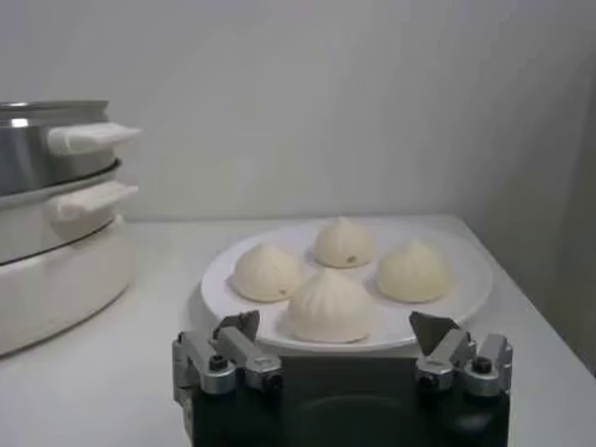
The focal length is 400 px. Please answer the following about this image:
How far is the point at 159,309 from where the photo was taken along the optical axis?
18.98 inches

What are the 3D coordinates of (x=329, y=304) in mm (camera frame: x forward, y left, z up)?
(331, -26, -67)

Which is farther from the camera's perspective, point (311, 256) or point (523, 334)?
point (311, 256)

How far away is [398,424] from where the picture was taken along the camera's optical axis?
0.130m

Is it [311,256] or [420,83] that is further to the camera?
[420,83]

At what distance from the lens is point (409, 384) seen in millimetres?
151

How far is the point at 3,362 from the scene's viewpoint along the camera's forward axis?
0.398 m

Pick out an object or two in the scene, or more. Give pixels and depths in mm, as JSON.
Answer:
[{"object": "white plate", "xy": [465, 292], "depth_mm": 394}, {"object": "shiny steamer", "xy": [9, 158], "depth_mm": 339}]

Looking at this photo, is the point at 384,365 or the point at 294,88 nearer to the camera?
the point at 384,365

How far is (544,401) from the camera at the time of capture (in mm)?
285

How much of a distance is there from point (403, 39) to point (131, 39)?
43.2 centimetres

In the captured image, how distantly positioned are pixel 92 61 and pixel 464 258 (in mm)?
648

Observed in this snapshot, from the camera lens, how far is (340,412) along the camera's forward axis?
0.444ft

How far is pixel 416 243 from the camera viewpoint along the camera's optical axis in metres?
0.408

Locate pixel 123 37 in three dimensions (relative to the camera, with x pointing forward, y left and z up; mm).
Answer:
(660, 280, 299)

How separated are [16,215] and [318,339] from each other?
277 millimetres

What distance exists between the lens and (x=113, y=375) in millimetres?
368

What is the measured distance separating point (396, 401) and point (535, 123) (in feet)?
2.063
